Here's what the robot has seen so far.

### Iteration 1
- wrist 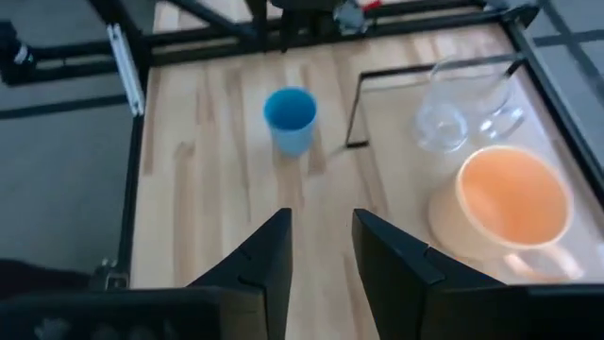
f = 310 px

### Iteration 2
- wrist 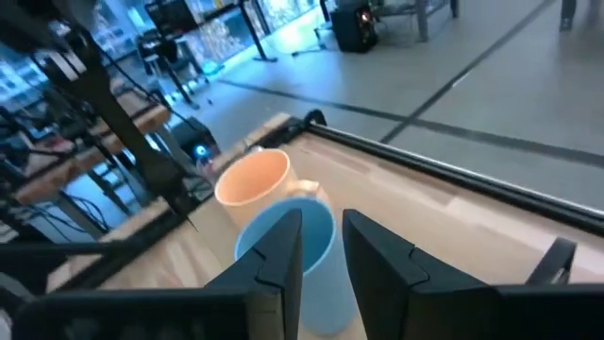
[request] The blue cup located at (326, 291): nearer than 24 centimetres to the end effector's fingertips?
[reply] yes

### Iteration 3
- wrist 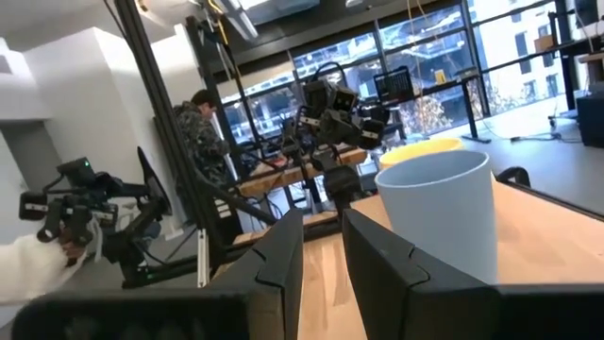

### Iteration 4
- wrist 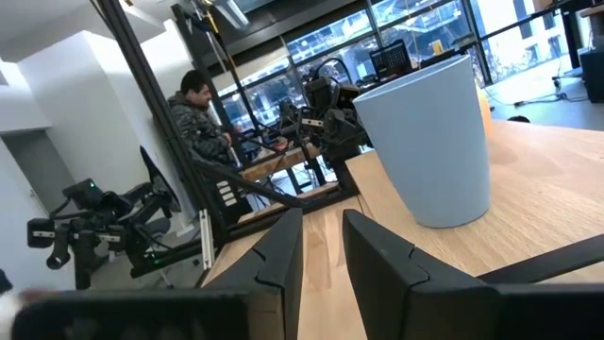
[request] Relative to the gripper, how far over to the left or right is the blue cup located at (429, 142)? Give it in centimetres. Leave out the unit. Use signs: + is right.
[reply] 6.6
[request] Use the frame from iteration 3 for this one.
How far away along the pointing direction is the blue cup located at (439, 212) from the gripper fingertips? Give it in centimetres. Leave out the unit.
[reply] 7.4
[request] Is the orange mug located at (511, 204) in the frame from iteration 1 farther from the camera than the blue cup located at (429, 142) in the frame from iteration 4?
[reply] yes
